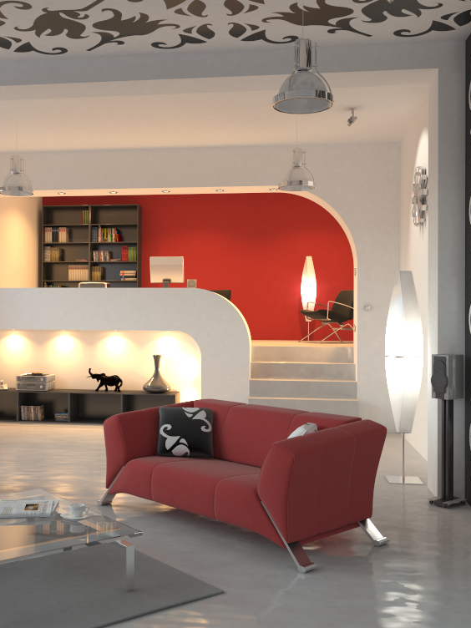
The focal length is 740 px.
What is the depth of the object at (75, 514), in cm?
399.6
